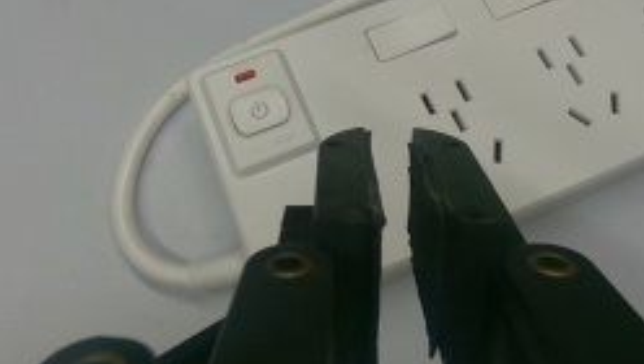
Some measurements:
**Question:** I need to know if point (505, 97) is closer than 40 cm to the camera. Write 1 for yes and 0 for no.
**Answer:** 1

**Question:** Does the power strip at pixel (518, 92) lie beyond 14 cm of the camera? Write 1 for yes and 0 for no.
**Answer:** 1

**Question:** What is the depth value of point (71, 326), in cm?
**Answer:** It's 18.9 cm away.

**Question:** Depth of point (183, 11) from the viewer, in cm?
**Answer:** Point (183, 11) sits about 22.4 cm away.

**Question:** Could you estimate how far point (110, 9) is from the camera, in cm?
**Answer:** Roughly 22.6 cm from the viewpoint.

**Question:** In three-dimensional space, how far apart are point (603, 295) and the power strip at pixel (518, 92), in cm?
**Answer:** 12.9 cm

